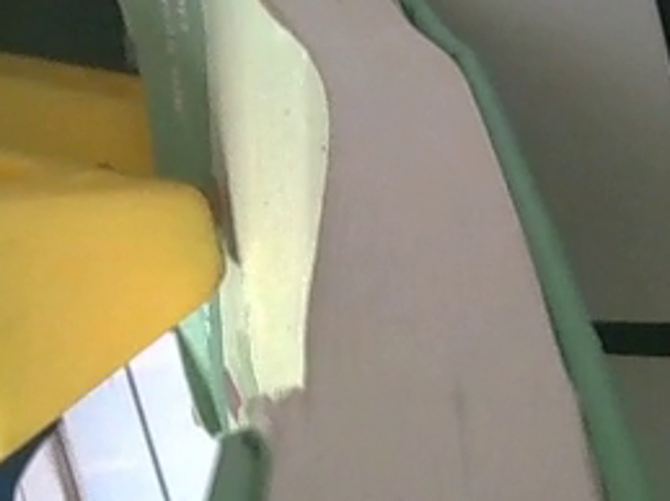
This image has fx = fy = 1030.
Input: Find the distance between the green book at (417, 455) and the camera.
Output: 64 millimeters.
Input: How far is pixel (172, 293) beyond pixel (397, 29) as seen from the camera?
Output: 29 millimeters.
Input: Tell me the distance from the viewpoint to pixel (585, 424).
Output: 65 millimeters.
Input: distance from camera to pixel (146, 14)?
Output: 149 millimeters.
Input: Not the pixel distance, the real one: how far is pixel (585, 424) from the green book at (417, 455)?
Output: 11 millimeters.
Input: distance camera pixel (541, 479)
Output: 62 millimeters.
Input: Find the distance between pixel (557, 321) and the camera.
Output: 73 millimeters.
